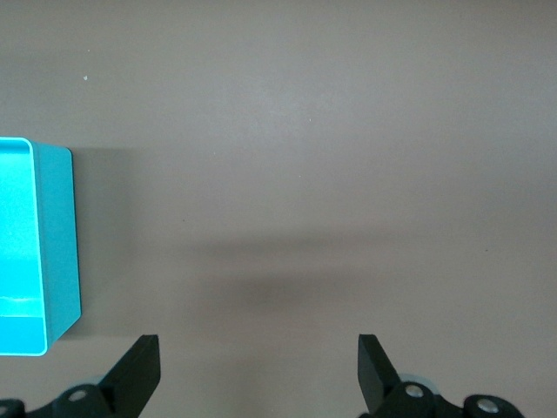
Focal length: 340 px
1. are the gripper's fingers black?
yes, both are black
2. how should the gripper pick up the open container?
pinch one of its side walls by the rim
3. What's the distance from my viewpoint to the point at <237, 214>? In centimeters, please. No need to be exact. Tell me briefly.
57 centimeters from the camera.
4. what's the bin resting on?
the bin is sitting on a plain greyish surface.
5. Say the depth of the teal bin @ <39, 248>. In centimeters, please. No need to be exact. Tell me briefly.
47 centimeters from the camera.
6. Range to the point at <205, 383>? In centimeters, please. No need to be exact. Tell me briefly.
About 62 centimeters.
